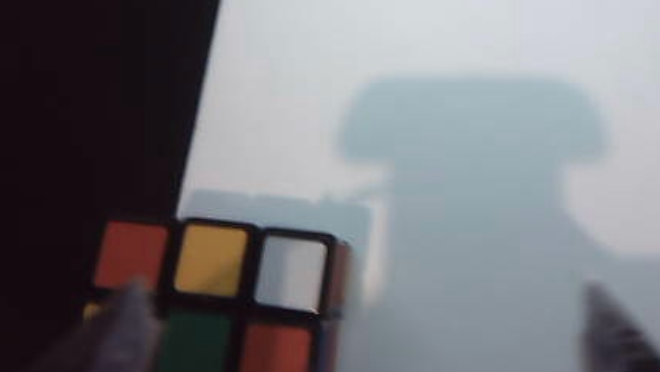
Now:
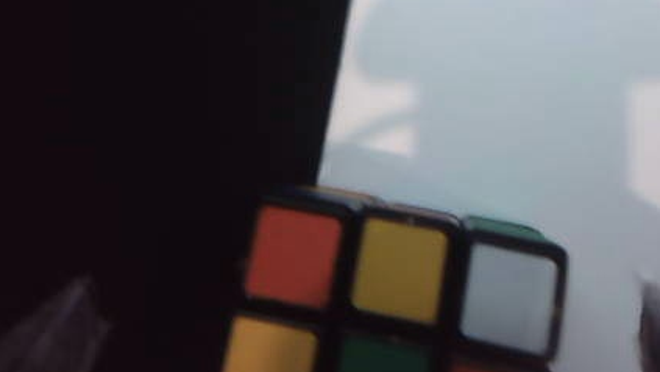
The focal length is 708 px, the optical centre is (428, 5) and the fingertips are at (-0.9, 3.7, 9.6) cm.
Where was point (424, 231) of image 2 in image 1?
[230, 230]
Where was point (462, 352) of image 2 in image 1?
[256, 314]
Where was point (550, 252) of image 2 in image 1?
[321, 237]
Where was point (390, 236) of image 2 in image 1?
[204, 236]
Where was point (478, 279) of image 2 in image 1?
[268, 261]
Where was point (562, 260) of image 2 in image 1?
[331, 243]
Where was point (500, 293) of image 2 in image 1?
[284, 270]
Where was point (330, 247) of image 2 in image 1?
[159, 247]
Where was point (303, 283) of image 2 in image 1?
[137, 274]
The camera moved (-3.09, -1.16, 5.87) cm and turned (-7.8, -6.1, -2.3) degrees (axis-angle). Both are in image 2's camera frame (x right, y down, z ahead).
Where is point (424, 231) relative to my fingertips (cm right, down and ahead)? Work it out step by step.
Match in image 1: (230, 230)
Lens distortion: small
Without the rotation = (230, 230) rotated by (7.8, 6.1, 2.3) degrees = (308, 118)
Parallax in x = 308 - 424 = -116 px
Pixels from centre = 308 - 428 = -120 px
Depth = (focal length · move right - pixels from centre · move ahead) / parallax = (708 · (-3.09) - (-120) · 5.87) / (-116) = (-2187.72 - (-704.4)) / (-116) = -1483.32 / (-116) = 12.8 cm
Right of the camera = (x - centre x) · depth / focal length = (424 - 428) · 12.8 / 708 = -0.1 cm
Down from the camera = (y - centre y) · depth / focal length = (231 - 5) · 12.8 / 708 = 4.1 cm
Offset = (right, down, depth) - fingertips = (-0.1, 4.1, 12.8) - (-0.9, 3.7, 9.6) = (0.8, 0.4, 3.2) cm
Between the fingers? no
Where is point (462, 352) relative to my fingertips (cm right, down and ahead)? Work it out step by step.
Match in image 1: (256, 314)
Lens distortion: small
Without the rotation = (256, 314) rotated by (7.8, 6.1, 2.3) degrees = (331, 195)
Parallax in y = 195 - 352 = -157 px
Pixels from centre = 195 - 5 = 190 px
Depth = (focal length · move down - pixels from centre · move ahead) / parallax = (708 · (-1.16) - 190 · 5.87) / (-157) = (-821.28 - 1115.3) / (-157) = -1936.58 / (-157) = 12.3 cm
Right of the camera = (x - centre x) · depth / focal length = (462 - 428) · 12.3 / 708 = 0.6 cm
Down from the camera = (y - centre y) · depth / focal length = (352 - 5) · 12.3 / 708 = 6.0 cm
Offset = (right, down, depth) - fingertips = (0.6, 6.0, 12.3) - (-0.9, 3.7, 9.6) = (1.5, 2.3, 2.7) cm
Between the fingers? no
